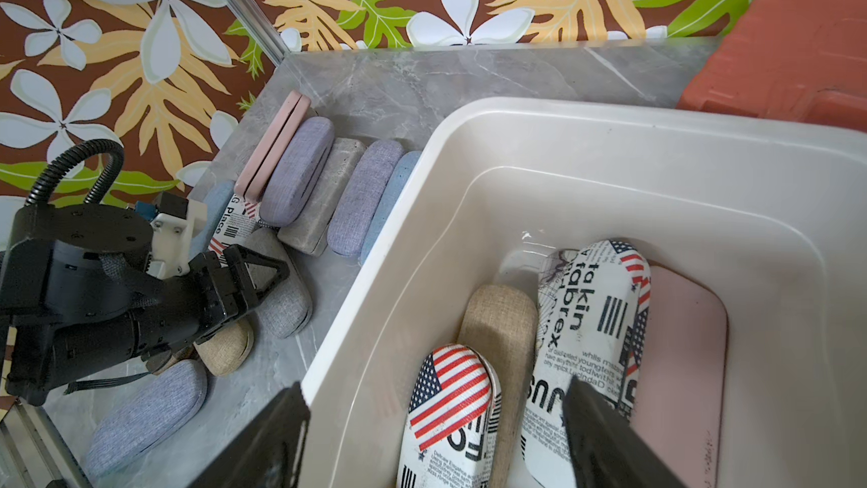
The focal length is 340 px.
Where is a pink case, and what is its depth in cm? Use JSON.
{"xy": [256, 159], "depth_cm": 47.3}
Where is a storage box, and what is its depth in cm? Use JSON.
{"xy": [770, 208], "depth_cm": 17.9}
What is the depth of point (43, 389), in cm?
23.1
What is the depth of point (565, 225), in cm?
28.5
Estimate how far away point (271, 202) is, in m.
0.43
